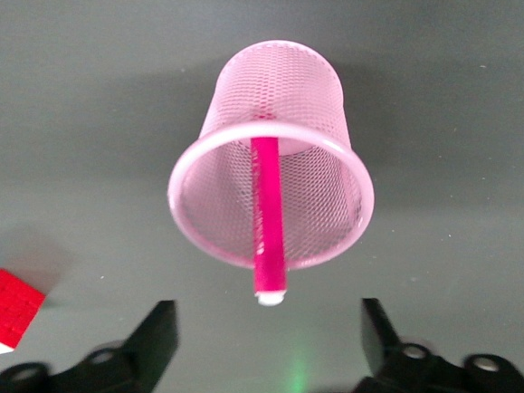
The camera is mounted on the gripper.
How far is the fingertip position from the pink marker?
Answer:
51 millimetres
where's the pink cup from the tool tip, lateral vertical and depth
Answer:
Right: 19 millimetres, up: 104 millimetres, forward: 1 millimetre
